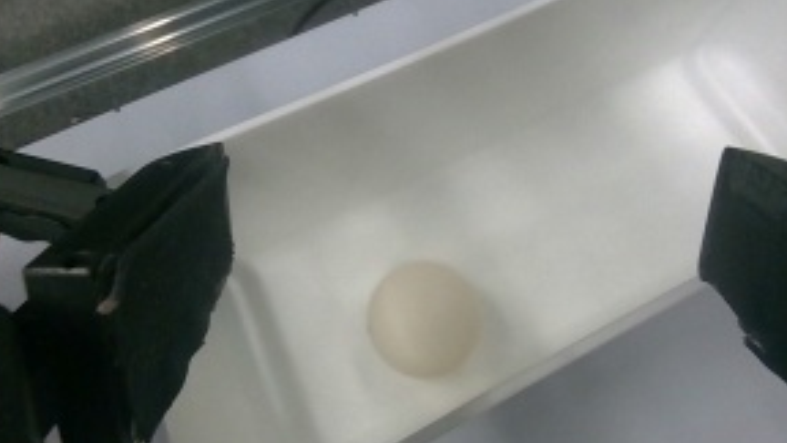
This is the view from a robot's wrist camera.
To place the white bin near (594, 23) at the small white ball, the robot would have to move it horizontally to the left in the image.
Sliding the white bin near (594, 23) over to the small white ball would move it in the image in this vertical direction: down.
